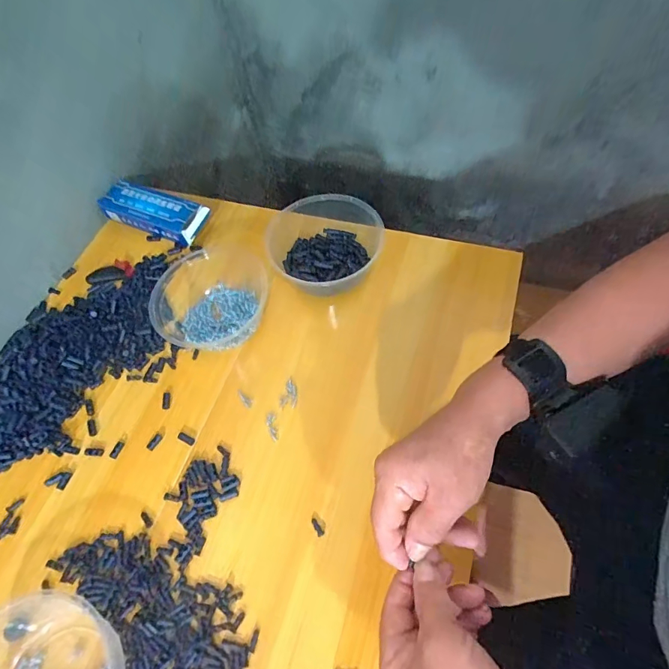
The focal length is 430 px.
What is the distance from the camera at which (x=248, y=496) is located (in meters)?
0.429

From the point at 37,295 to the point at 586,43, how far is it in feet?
2.727

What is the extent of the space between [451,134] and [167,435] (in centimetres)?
75.4

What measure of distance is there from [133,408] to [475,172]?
824 millimetres

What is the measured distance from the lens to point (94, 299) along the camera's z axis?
0.556m

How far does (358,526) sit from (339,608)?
6.8cm

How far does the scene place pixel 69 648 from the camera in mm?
378

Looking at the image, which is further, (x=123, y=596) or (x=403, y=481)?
(x=123, y=596)

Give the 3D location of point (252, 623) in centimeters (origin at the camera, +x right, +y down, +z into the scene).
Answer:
(-7.2, 25.3, 37.8)

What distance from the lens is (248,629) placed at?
0.376 meters

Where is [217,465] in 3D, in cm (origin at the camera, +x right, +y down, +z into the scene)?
(-12.0, 13.5, 44.5)

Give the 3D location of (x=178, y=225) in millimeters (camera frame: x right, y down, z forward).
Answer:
(-210, -147, 582)

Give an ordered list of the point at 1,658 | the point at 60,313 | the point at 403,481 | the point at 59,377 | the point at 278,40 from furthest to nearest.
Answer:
the point at 278,40 > the point at 60,313 > the point at 59,377 > the point at 1,658 > the point at 403,481

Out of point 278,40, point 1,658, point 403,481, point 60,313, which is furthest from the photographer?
point 278,40

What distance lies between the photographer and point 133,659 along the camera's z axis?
0.370 metres

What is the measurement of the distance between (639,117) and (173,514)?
950 mm

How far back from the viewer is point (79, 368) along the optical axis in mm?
501

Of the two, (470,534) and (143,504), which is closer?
(470,534)

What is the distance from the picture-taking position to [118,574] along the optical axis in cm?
40.2

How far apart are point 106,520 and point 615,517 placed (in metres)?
0.492

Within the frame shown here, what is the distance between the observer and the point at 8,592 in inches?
15.80

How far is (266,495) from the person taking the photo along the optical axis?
42.8 centimetres

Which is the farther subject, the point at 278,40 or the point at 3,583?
the point at 278,40
